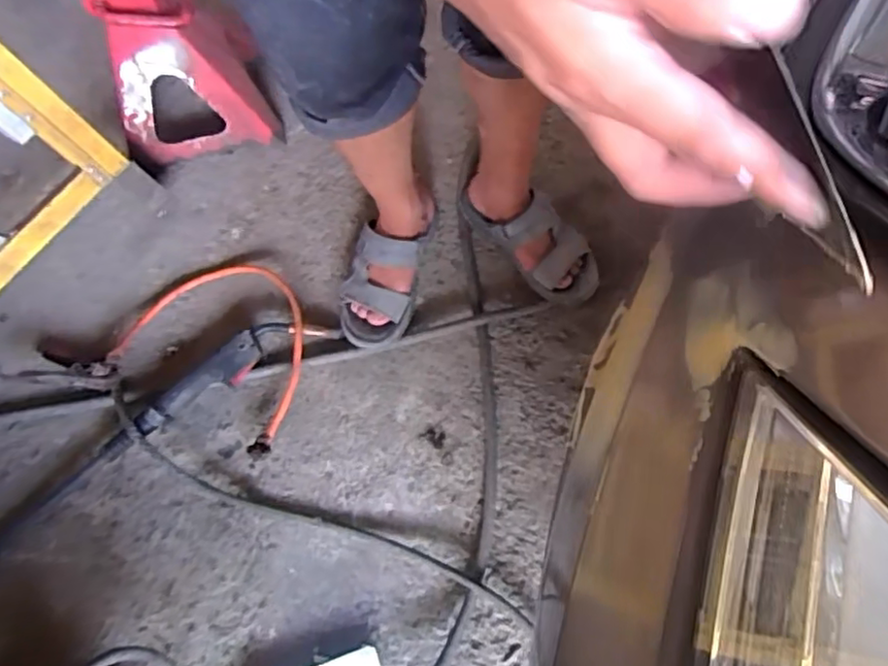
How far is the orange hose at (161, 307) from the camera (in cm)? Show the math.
Edge pixels: (118, 334), (278, 431)
Real size ≈ 27.0 cm
Apparent size = √((278 - 118)² + (431 - 334)²) = 187 px
Focal length ≈ 630 px
Depth = focal length · real size / apparent size = 630 · 27.0 / 187 = 91.0 cm
